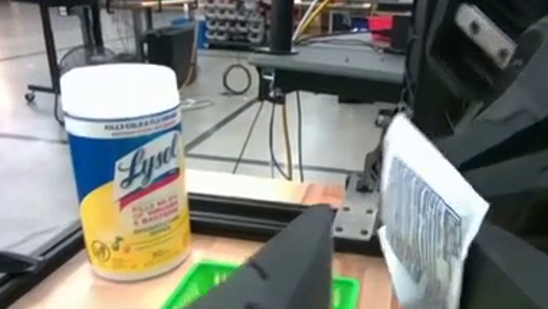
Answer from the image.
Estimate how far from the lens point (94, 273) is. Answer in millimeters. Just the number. 537
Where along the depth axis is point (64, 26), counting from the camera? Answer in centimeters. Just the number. 482.5
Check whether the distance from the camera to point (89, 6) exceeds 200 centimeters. yes
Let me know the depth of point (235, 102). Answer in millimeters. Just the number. 4306
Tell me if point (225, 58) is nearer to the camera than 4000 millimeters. no
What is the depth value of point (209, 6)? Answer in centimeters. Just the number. 531.7
